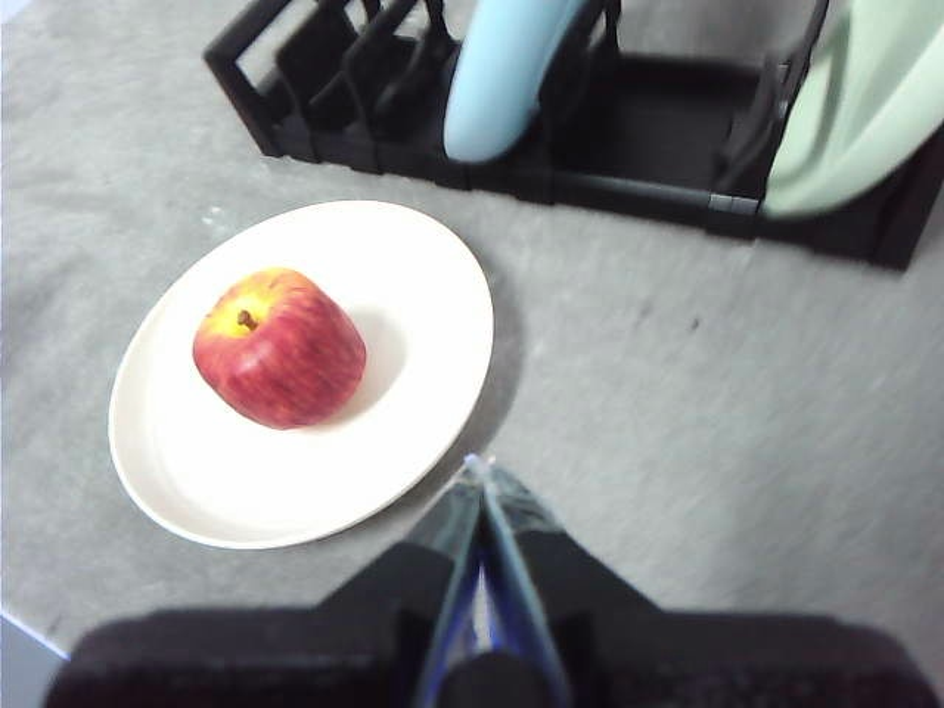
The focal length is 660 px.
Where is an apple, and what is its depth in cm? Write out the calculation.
Pixel: (280, 353)
Edge pixels: (223, 295), (337, 409)
Size in pixels = √((337 - 223)² + (409 - 295)²) = 161 px
Real size ≈ 7.4 cm
Distance = focal length · real size / size in pixels = 660 · 7.4 / 161 = 30.3 cm
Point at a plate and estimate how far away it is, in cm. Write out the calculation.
Pixel: (224, 480)
Edge pixels: (128, 492), (475, 261)
Size in pixels = √((475 - 128)² + (492 - 261)²) = 417 px
Real size ≈ 19.4 cm
Distance = focal length · real size / size in pixels = 660 · 19.4 / 417 = 30.7 cm
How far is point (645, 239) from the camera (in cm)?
35.4
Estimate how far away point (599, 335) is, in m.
0.328
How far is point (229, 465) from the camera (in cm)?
32.4
